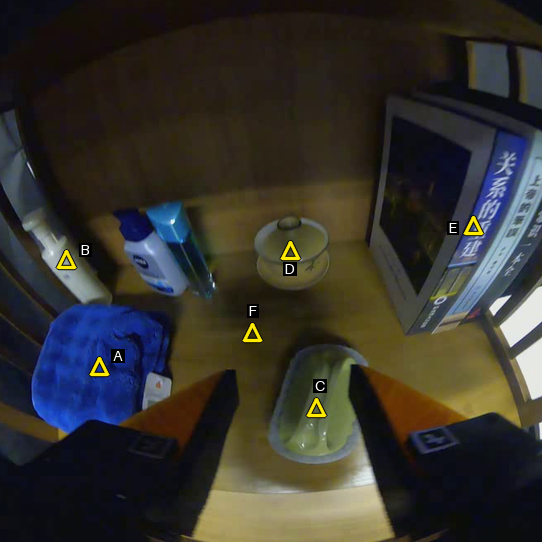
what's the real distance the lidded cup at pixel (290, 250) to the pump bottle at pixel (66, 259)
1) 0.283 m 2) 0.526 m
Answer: 1) 0.283 m
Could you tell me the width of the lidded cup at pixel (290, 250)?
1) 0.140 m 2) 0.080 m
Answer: 2) 0.080 m
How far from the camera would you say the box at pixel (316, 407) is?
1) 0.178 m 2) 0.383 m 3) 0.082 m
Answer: 1) 0.178 m
